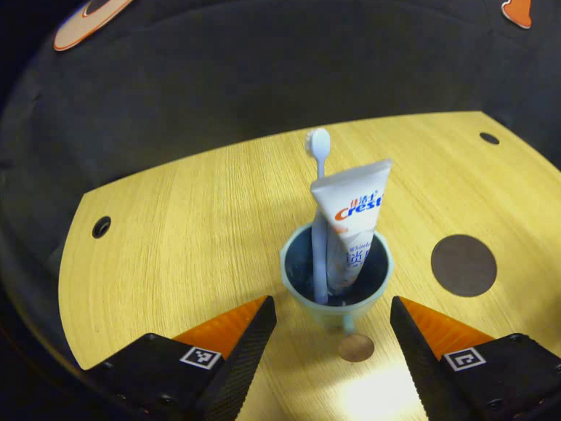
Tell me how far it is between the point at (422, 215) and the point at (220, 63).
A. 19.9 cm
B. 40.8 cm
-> B
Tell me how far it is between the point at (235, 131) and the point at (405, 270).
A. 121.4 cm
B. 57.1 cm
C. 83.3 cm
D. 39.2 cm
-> D
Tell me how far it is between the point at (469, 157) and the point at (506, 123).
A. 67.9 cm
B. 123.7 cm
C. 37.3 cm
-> C
